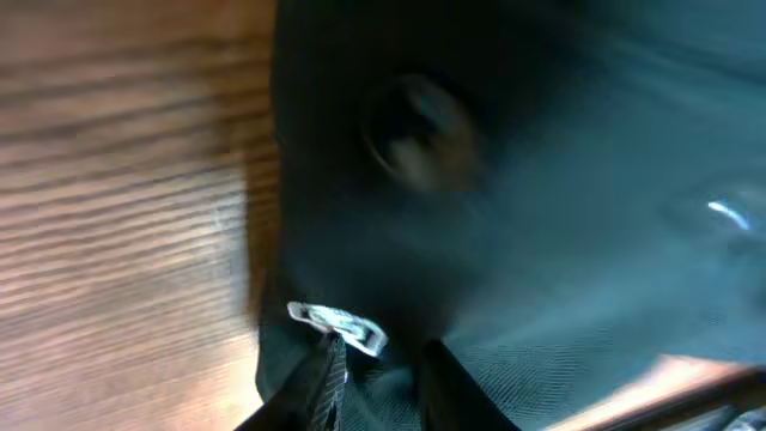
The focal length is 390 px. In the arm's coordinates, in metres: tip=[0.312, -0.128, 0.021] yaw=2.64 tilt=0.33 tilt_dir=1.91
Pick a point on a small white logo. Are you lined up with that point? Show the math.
Small white logo: at (338, 326)
Spot straight below the gripper: (365, 297)
Error right in the image ~ -0.009 m
Error up in the image ~ -0.007 m
Image right, in the arm's axes = (cos(yaw), sin(yaw)) = (cos(2.64), sin(2.64)) = (-0.877, 0.481)
Image up, in the arm's axes = (-sin(yaw), cos(yaw)) = (-0.481, -0.877)
Move = error right * image right + error up * image up = -0.009 * (-0.877, 0.481) + (-0.007) * (-0.481, -0.877) = (0.011, 0.002) m
Goal = tip + move = (0.312, -0.128) + (0.011, 0.002) = (0.323, -0.126) m
Distance to move = sqrt(0.011**2 + 0.002**2) = 0.011 m
Lined up (within 0.02 m)? 0.011 < 0.02, so yes
